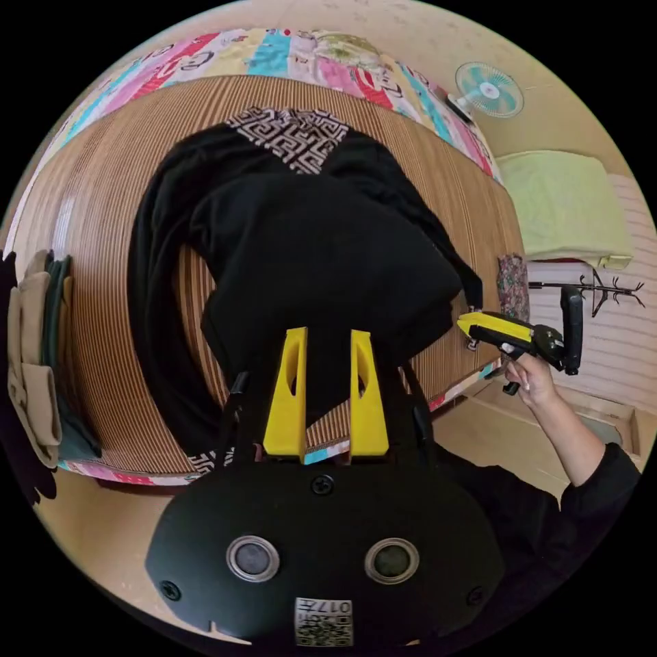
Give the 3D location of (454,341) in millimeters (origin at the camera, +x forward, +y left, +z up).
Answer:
(484, -344, -17)

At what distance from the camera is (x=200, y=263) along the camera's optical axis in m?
0.233

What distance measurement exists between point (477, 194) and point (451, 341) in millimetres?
638

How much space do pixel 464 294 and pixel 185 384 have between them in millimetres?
675

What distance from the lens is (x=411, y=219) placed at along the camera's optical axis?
37.5 centimetres

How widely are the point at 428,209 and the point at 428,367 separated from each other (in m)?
0.410

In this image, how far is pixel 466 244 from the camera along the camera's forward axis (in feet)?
1.597

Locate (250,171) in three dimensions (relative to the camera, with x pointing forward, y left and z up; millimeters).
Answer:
(234, 137, 271)

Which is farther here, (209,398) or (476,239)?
(476,239)

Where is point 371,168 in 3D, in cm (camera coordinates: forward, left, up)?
(33.1, -8.8, 37.4)

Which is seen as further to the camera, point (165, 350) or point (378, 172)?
point (378, 172)

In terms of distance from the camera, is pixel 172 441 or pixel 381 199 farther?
pixel 381 199

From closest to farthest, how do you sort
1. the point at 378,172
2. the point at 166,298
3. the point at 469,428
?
the point at 166,298, the point at 378,172, the point at 469,428

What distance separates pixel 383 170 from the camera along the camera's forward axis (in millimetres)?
342

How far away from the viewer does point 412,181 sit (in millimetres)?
385

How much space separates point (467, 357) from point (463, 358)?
0.096 feet

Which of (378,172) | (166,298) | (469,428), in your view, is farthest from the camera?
(469,428)

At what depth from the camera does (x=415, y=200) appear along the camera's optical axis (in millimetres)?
377

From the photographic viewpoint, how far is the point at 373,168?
0.332 m

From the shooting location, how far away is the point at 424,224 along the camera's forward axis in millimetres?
397

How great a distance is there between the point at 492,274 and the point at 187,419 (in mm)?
972

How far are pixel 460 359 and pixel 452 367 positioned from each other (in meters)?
0.049

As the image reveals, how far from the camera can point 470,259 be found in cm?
49.9
